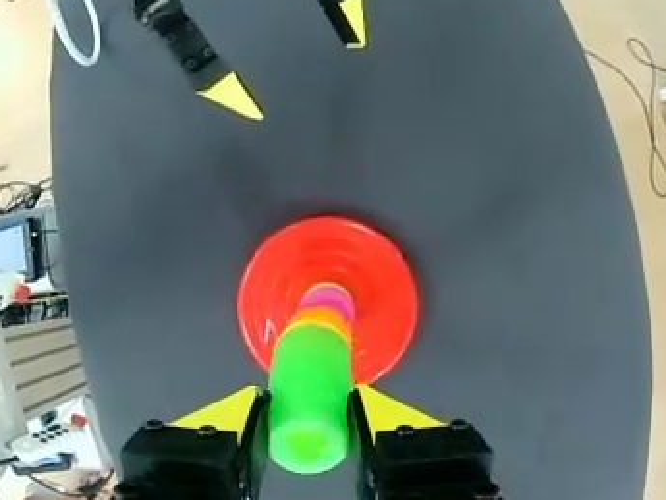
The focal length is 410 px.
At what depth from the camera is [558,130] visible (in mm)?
399

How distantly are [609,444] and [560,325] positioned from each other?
19.2cm

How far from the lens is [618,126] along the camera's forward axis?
1136 millimetres

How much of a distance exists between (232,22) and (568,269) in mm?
465

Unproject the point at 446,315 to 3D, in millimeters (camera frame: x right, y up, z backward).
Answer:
(113, -65, -393)

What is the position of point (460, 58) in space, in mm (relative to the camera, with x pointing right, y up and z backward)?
(142, 211, -401)

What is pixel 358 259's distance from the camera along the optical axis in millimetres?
371

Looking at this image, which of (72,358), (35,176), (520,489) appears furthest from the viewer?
(35,176)

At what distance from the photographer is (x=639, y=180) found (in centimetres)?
112.9

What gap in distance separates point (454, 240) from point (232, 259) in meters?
0.221

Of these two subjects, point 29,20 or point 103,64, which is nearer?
point 103,64

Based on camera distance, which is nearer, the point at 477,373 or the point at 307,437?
the point at 307,437

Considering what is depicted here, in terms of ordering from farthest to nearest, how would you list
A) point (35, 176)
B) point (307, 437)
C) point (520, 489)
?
point (35, 176), point (520, 489), point (307, 437)

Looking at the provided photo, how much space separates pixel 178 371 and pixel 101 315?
0.108 meters

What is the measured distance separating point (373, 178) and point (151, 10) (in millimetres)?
263

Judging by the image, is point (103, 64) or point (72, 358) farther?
point (72, 358)

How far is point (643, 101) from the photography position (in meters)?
1.131

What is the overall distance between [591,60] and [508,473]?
1413 millimetres

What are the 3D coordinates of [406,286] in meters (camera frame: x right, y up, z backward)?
(0.067, -0.034, -0.371)

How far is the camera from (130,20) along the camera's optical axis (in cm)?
40.1

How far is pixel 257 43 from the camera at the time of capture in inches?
15.81

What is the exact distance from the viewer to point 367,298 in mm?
368

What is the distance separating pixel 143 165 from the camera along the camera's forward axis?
0.398 m
